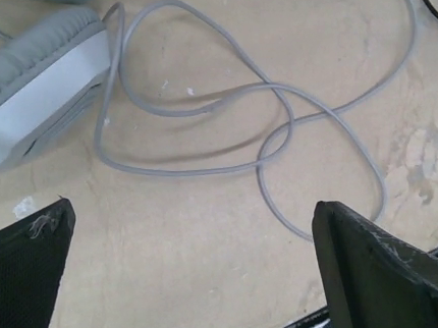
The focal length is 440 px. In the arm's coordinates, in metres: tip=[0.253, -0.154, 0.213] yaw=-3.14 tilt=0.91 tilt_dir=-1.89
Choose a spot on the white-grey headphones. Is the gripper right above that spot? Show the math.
White-grey headphones: at (16, 86)
Going straight down, the gripper lands at: (112, 171)
Offset right in the picture: about -0.064 m
Offset up in the picture: about 0.051 m
Picture right, in the arm's axes = (cos(yaw), sin(yaw)) = (cos(-3.14), sin(-3.14)) = (-1.000, -0.002)
Picture up, in the arm's axes = (-sin(yaw), cos(yaw)) = (0.002, -1.000)
Move = offset right * picture right + offset up * picture up = -0.064 * (-1.000, -0.002) + 0.051 * (0.002, -1.000) = (0.064, -0.051) m
Goal = tip + move = (0.253, -0.154) + (0.064, -0.051) = (0.317, -0.205) m
Distance to move = sqrt(0.064^2 + (-0.051)^2) = 0.082 m
Lined up (within 0.02 m)? 0.082 >= 0.02, so no
